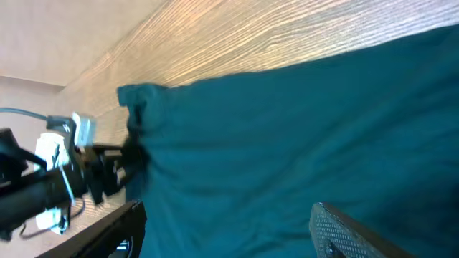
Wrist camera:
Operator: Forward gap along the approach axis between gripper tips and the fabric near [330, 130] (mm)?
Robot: 124 millimetres
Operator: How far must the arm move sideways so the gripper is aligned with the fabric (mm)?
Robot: 95 millimetres right
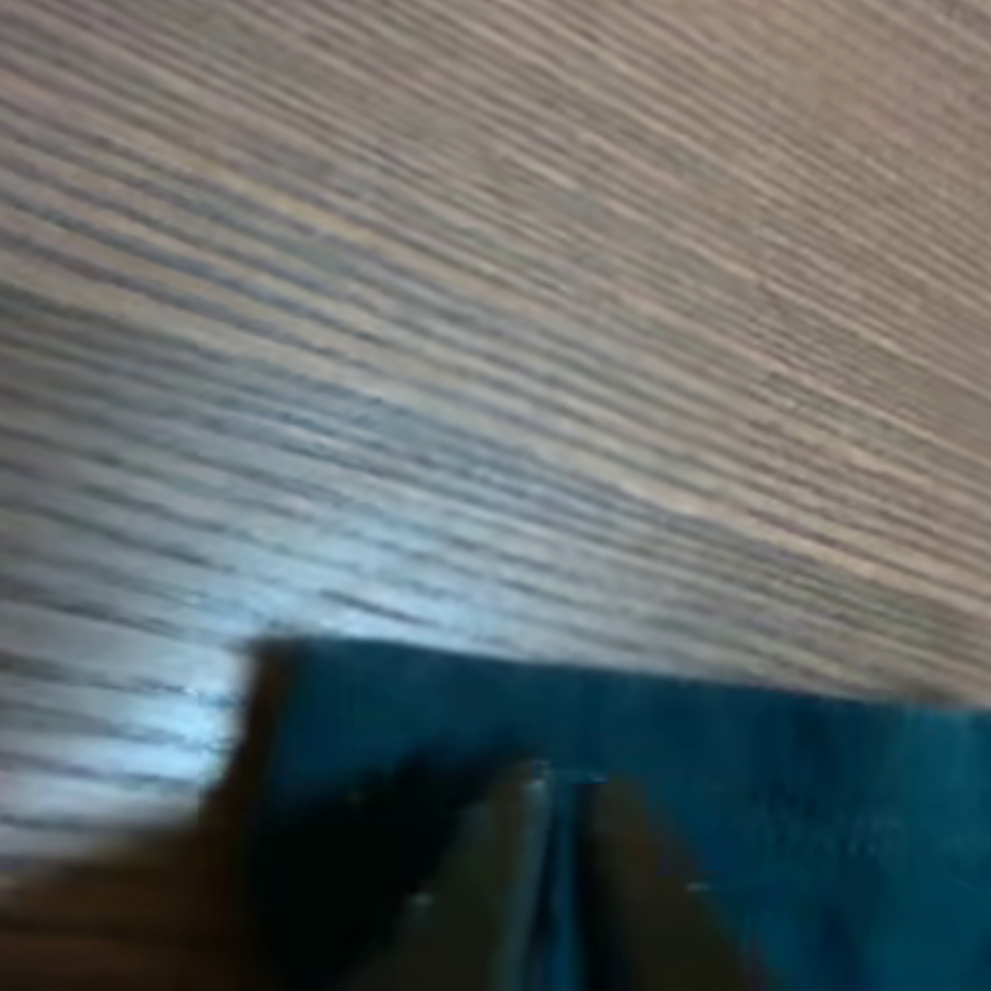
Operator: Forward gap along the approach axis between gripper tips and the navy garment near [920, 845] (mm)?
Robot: 34 millimetres
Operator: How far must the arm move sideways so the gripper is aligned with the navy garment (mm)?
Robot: 55 millimetres right
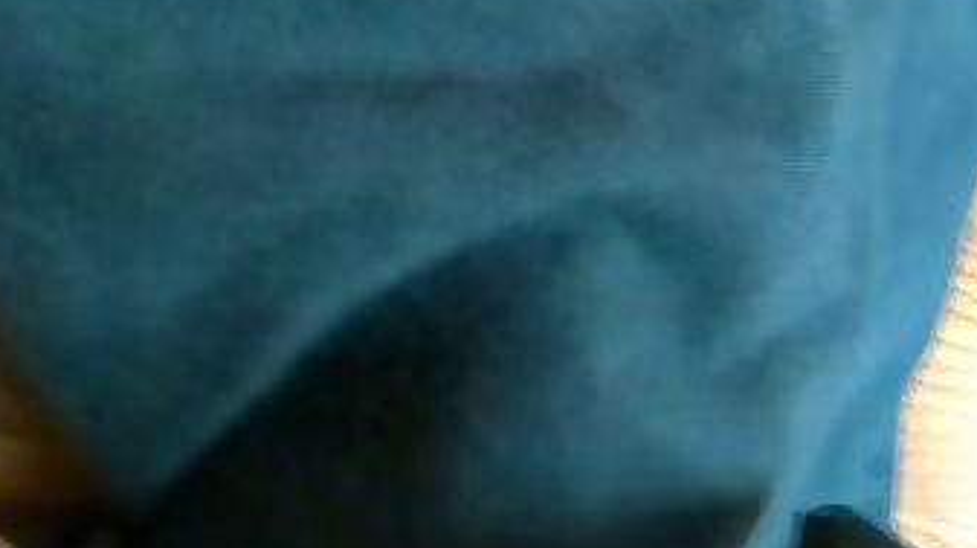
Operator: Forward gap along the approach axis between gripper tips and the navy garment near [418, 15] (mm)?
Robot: 18 millimetres
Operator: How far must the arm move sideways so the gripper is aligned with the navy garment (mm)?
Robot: 5 millimetres left
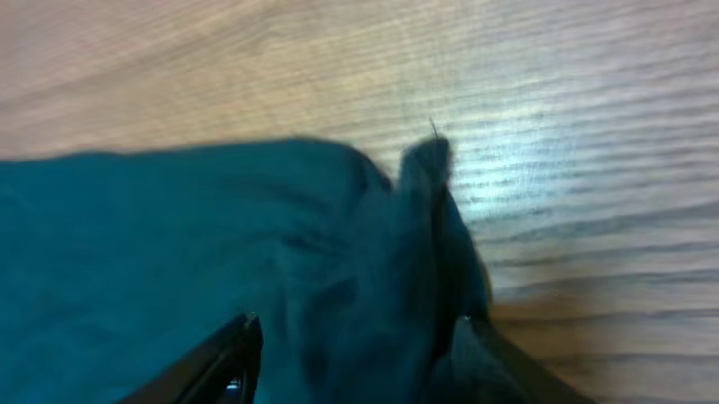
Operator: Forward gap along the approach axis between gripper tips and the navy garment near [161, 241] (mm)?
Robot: 72 millimetres
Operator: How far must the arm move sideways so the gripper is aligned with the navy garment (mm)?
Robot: 91 millimetres left
